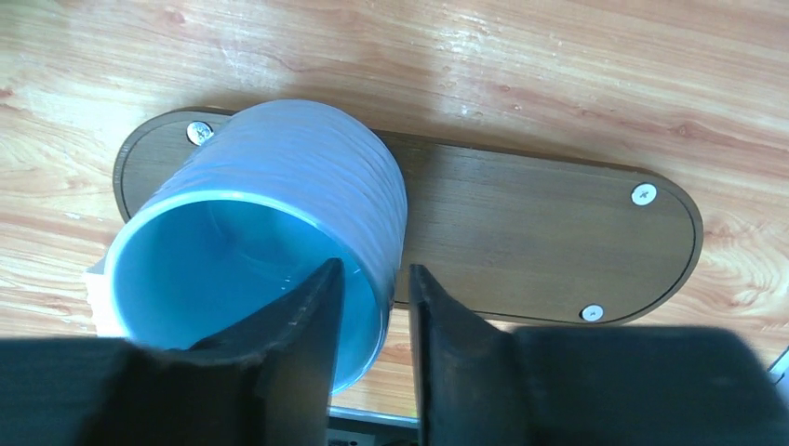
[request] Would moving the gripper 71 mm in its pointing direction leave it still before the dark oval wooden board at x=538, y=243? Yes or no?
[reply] no
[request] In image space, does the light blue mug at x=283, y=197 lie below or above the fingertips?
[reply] above
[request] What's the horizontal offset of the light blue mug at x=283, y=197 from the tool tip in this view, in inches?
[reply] 0.9 in left
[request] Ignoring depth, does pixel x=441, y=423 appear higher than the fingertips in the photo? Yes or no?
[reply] no
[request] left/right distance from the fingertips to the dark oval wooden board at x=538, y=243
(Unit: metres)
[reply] 0.086 m right
